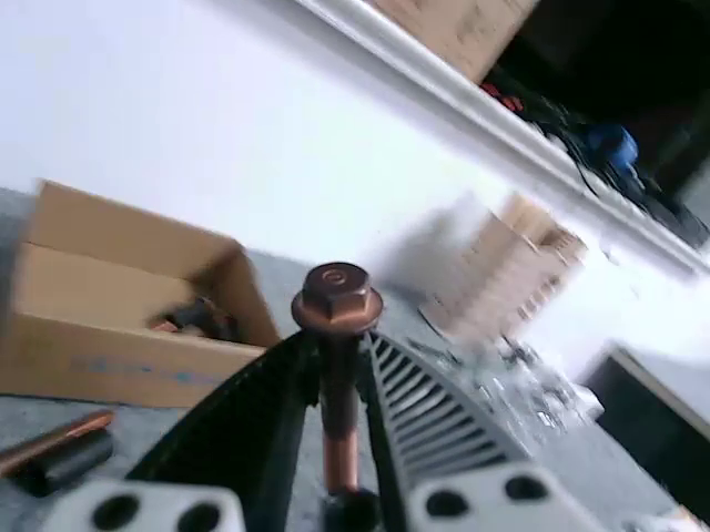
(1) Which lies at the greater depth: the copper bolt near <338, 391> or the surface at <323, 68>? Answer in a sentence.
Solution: Of the copper bolt near <338, 391> and the surface at <323, 68>, the one with the larger depth is the surface at <323, 68>.
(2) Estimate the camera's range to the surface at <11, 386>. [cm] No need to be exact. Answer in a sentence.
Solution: Along the camera's viewing axis, the surface at <11, 386> is 24 cm out.
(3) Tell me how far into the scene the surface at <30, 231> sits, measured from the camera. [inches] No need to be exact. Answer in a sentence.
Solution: The depth of the surface at <30, 231> is 14 in.
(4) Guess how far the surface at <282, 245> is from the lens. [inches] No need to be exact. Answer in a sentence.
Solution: The estimated depth of the surface at <282, 245> from the camera is 22 in.
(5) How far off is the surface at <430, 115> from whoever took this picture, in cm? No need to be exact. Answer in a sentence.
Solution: In camera coordinates, the surface at <430, 115> has a depth of 56 cm.
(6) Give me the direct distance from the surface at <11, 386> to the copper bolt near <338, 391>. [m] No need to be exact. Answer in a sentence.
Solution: The distance from the surface at <11, 386> to the copper bolt near <338, 391> is 0.20 m.
